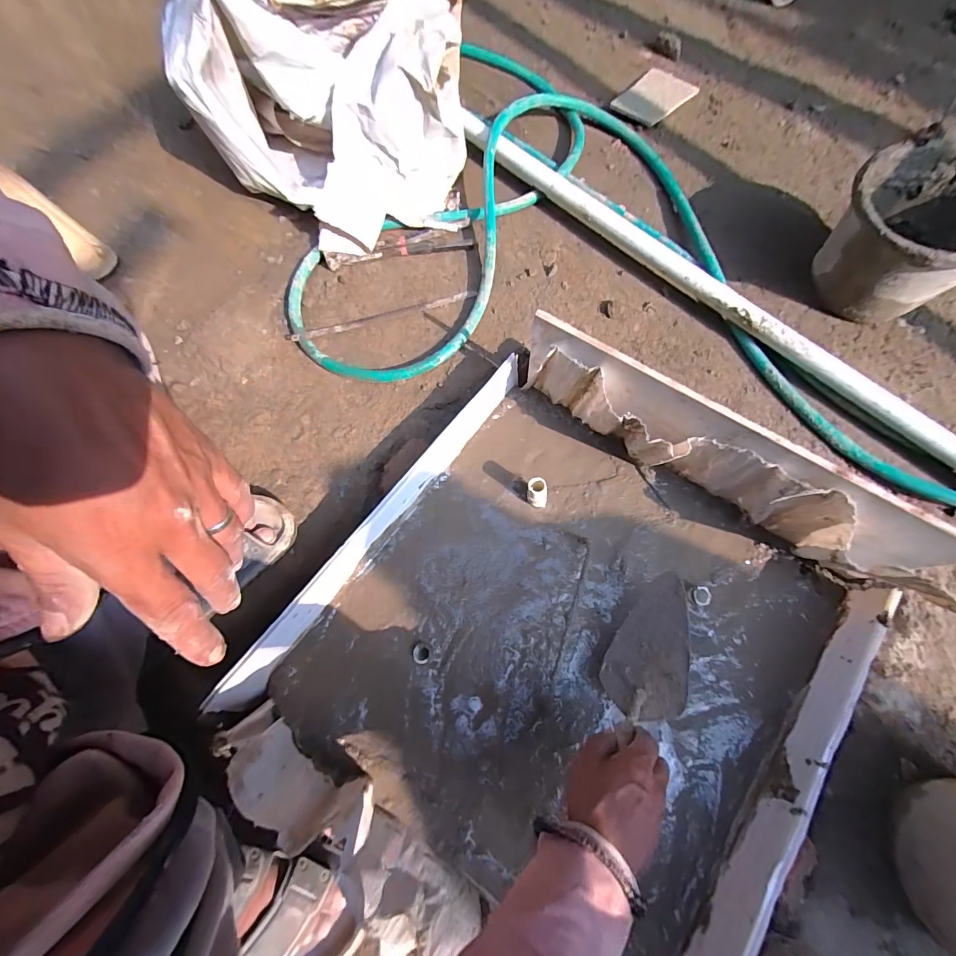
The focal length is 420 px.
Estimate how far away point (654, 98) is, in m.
0.81
